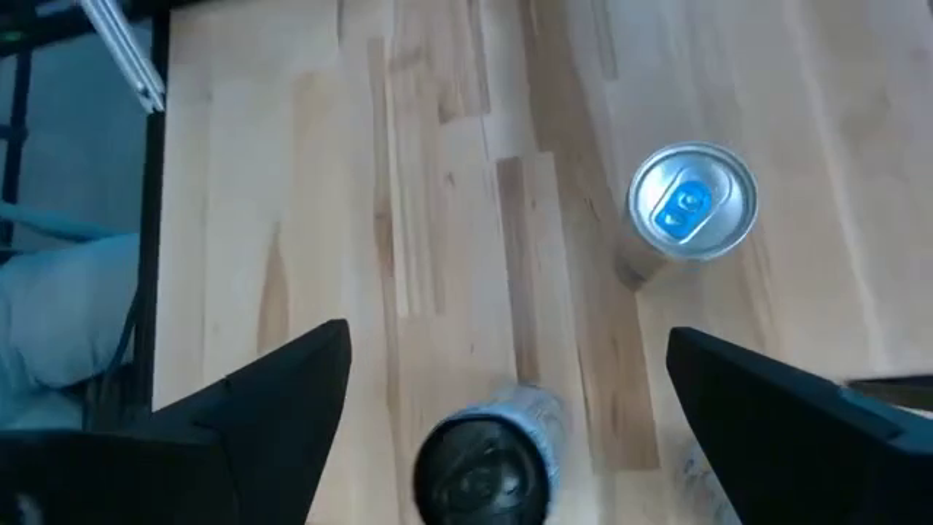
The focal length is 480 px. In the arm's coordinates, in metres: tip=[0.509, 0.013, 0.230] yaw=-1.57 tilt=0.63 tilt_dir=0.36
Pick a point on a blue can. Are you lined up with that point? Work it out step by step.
Blue can: pixel (693, 203)
Where the gripper would land, going straight down: (574, 363)
Error right in the picture ≈ 0.059 m
Error up in the picture ≈ 0.063 m
Picture right, in the arm's axes = (cos(yaw), sin(yaw)) = (cos(-1.57), sin(-1.57)) = (0.001, -1.000)
Picture up, in the arm's axes = (-sin(yaw), cos(yaw)) = (1.000, 0.001)
Move = error right · picture right + error up · picture up = 0.059 · (0.001, -1.000) + 0.063 · (1.000, 0.001) = (0.063, -0.059) m
New position = tip + move = (0.509, 0.013) + (0.063, -0.059) = (0.572, -0.046) m
Distance to move = √(0.063² + (-0.059)²) = 0.086 m
Lined up (within 0.02 m)? 0.086 ≥ 0.02, so no
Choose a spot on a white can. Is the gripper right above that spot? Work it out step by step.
White can: pixel (486, 465)
Where the gripper would land, going straight down: (574, 363)
Error right in the picture ≈ -0.027 m
Error up in the picture ≈ -0.041 m
Picture right, in the arm's axes = (cos(yaw), sin(yaw)) = (cos(-1.57), sin(-1.57)) = (0.001, -1.000)
Picture up, in the arm's axes = (-sin(yaw), cos(yaw)) = (1.000, 0.001)
Move = error right · picture right + error up · picture up = -0.027 · (0.001, -1.000) + (-0.041) · (1.000, 0.001) = (-0.041, 0.027) m
New position = tip + move = (0.509, 0.013) + (-0.041, 0.027) = (0.468, 0.040) m
Distance to move = √((-0.041)² + 0.027²) = 0.049 m
Lined up (within 0.02 m)? 0.049 ≥ 0.02, so no
